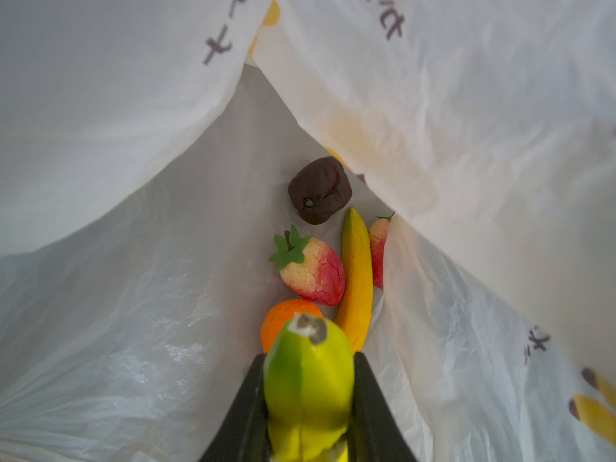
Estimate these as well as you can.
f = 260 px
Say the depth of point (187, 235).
22.6 centimetres
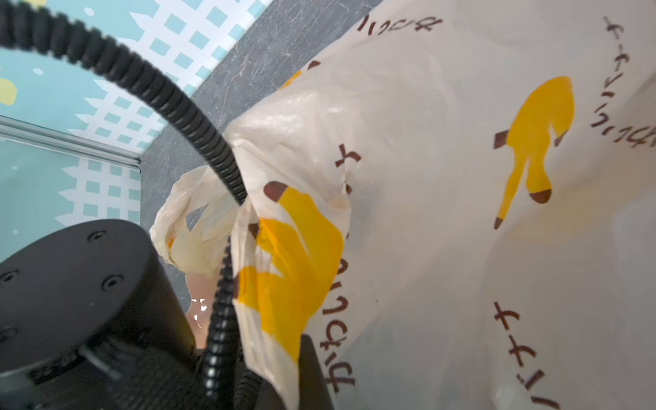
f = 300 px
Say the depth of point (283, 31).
45.3 centimetres
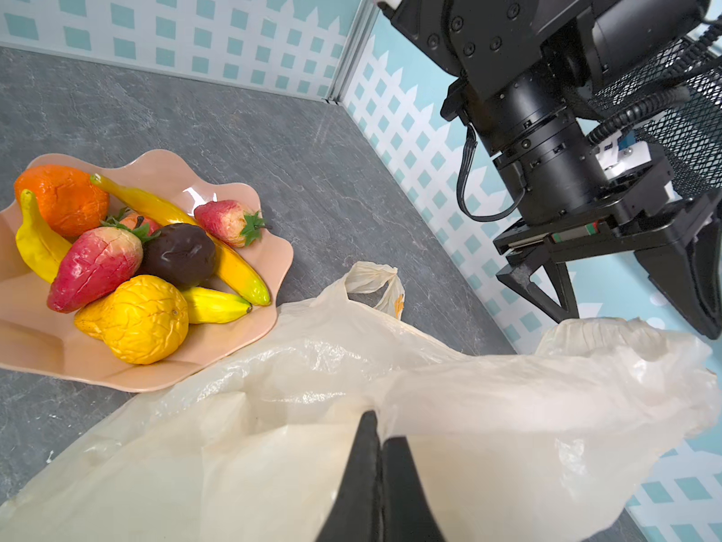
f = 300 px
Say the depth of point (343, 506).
6.2 centimetres
